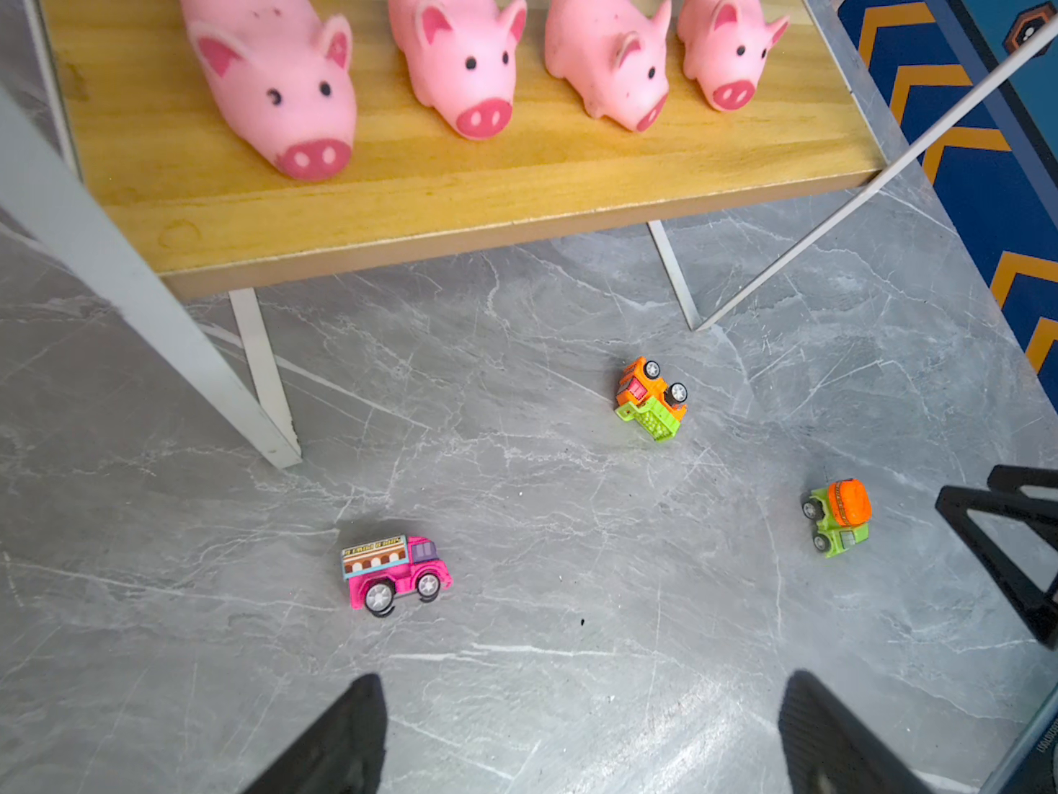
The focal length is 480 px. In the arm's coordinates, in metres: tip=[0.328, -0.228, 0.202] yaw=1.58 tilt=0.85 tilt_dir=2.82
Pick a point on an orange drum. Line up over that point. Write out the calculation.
Orange drum: pixel (838, 516)
Spot straight below the gripper: (462, 638)
Error right in the image ≈ 0.252 m
Error up in the image ≈ 0.069 m
Image right, in the arm's axes = (cos(yaw), sin(yaw)) = (cos(1.58), sin(1.58)) = (-0.009, 1.000)
Image up, in the arm's axes = (-sin(yaw), cos(yaw)) = (-1.000, -0.009)
Move = error right × image right + error up × image up = 0.252 × (-0.009, 1.000) + 0.069 × (-1.000, -0.009) = (-0.071, 0.251) m
New position = tip + move = (0.328, -0.228) + (-0.071, 0.251) = (0.257, 0.023) m
Length of the move = √((-0.071)² + 0.251²) = 0.261 m
Lined up already (within 0.02 m)? 0.261 ≥ 0.02, so no
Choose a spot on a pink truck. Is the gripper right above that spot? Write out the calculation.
Pink truck: pixel (397, 574)
Spot straight below the gripper: (462, 638)
Error right in the image ≈ -0.036 m
Error up in the image ≈ 0.029 m
Image right, in the arm's axes = (cos(yaw), sin(yaw)) = (cos(1.58), sin(1.58)) = (-0.009, 1.000)
Image up, in the arm's axes = (-sin(yaw), cos(yaw)) = (-1.000, -0.009)
Move = error right × image right + error up × image up = -0.036 × (-0.009, 1.000) + 0.029 × (-1.000, -0.009) = (-0.029, -0.036) m
New position = tip + move = (0.328, -0.228) + (-0.029, -0.036) = (0.299, -0.264) m
Length of the move = √((-0.029)² + (-0.036)²) = 0.046 m
Lined up (within 0.02 m)? 0.046 ≥ 0.02, so no
